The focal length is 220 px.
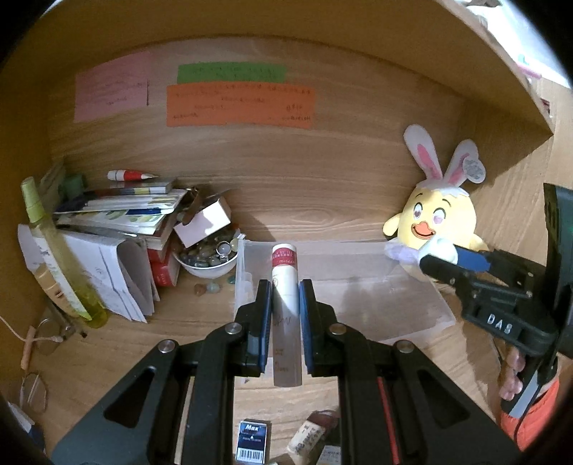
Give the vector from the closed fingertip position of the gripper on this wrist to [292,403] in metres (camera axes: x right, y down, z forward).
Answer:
(0.007, 0.151, 0.053)

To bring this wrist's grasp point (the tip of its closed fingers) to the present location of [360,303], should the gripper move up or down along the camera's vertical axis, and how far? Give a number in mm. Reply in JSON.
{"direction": "down", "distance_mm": 75}

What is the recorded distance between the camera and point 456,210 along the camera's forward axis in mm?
273

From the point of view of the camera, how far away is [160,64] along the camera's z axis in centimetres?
19.7

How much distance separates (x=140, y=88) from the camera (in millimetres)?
207

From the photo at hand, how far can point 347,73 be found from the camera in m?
0.250

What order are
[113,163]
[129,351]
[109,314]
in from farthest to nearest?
[113,163] > [109,314] > [129,351]

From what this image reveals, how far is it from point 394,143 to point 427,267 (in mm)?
255

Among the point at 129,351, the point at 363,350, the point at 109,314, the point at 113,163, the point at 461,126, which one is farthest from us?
the point at 461,126

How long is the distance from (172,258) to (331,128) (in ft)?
0.979

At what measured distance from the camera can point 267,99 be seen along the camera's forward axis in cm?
26.1

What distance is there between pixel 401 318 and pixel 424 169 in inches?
10.44

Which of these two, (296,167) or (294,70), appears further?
(296,167)

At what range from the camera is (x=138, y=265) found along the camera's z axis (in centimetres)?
21.8

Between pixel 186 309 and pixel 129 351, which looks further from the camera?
pixel 186 309

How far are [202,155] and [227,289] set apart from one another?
199mm

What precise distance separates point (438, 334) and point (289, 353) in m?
0.300

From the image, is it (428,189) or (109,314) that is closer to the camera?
(109,314)

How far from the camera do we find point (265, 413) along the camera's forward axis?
0.171m

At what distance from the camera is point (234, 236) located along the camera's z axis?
0.316 meters

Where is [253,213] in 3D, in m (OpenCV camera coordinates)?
(-0.055, -0.029, 0.360)

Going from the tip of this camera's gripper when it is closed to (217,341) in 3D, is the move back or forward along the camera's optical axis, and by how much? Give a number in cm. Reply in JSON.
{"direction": "back", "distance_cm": 6.3}

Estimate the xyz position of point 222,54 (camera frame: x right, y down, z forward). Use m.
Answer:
(-0.084, -0.233, 0.211)

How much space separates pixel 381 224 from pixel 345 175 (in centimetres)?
14.5

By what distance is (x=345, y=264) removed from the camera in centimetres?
32.7

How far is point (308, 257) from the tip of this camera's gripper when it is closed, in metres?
0.179

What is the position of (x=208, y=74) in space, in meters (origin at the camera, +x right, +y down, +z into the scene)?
(-0.102, -0.209, 0.224)
